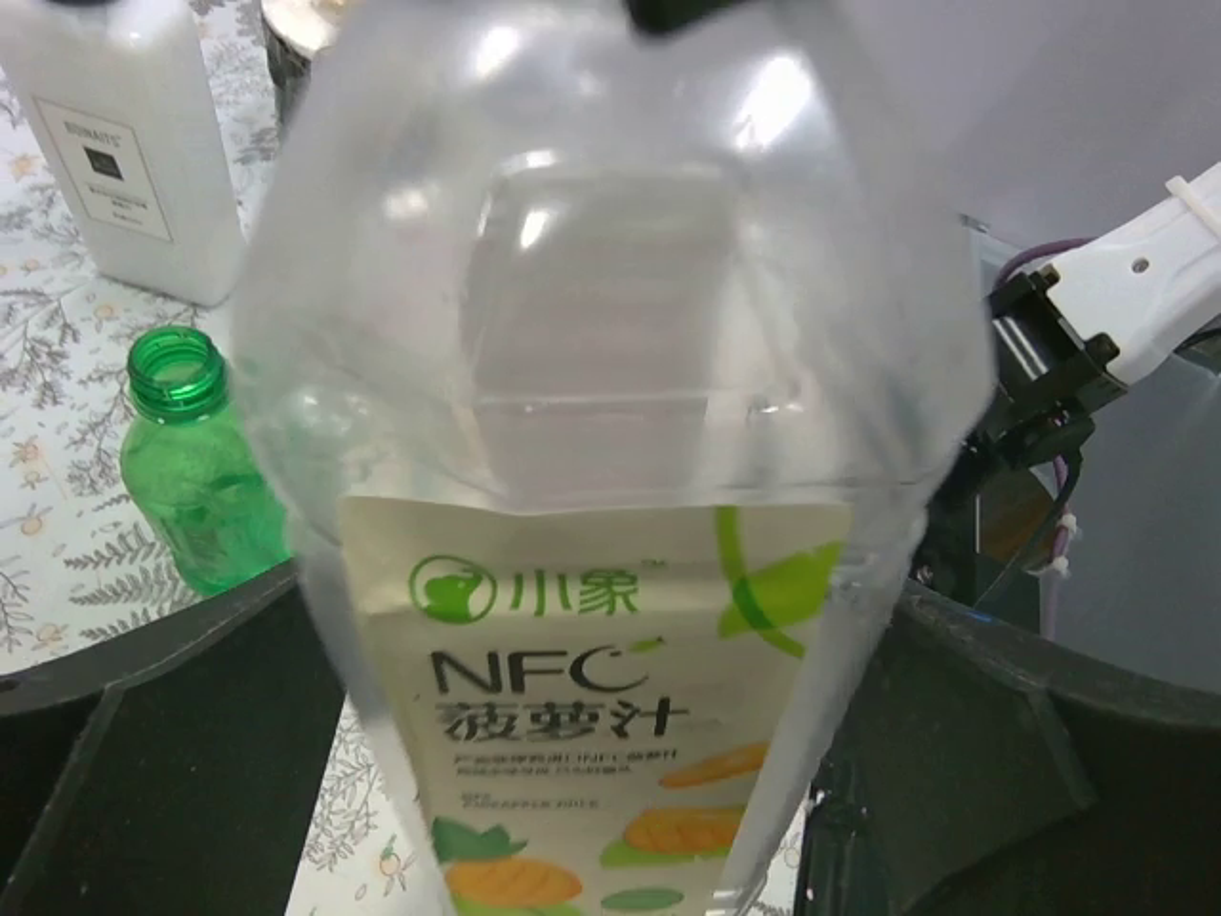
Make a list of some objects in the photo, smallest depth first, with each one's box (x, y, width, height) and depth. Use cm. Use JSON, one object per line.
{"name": "green glass bottle", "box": [120, 326, 168, 269], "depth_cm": 25.6}
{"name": "white bottle", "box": [0, 0, 244, 305], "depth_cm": 32.3}

